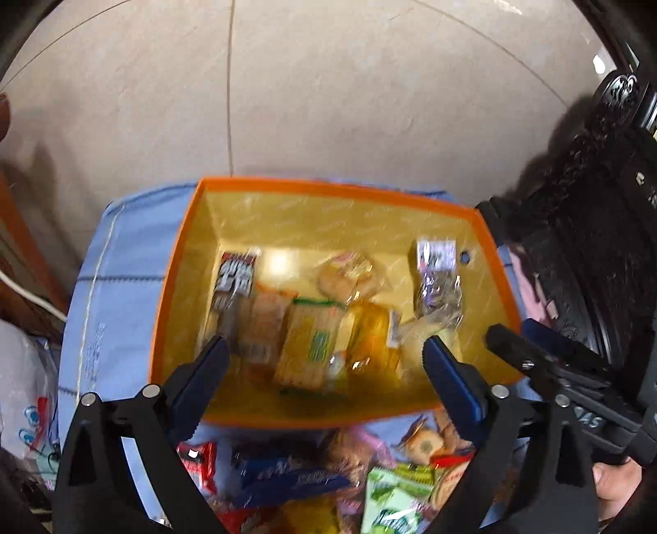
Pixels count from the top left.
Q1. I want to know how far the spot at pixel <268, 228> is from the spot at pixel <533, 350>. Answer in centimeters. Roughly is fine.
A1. 29 centimeters

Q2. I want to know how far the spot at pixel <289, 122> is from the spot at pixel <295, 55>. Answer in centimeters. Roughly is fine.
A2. 9 centimeters

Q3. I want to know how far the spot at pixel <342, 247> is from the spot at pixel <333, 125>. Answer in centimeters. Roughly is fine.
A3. 16 centimeters

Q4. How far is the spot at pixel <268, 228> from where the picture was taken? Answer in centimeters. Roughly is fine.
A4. 30 centimeters

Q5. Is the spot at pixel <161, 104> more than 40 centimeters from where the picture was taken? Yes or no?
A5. No

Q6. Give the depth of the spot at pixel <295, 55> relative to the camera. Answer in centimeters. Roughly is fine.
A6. 20 centimeters

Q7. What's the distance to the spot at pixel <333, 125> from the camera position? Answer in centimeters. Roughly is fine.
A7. 29 centimeters

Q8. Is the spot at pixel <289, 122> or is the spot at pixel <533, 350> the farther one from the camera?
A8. The spot at pixel <289, 122>

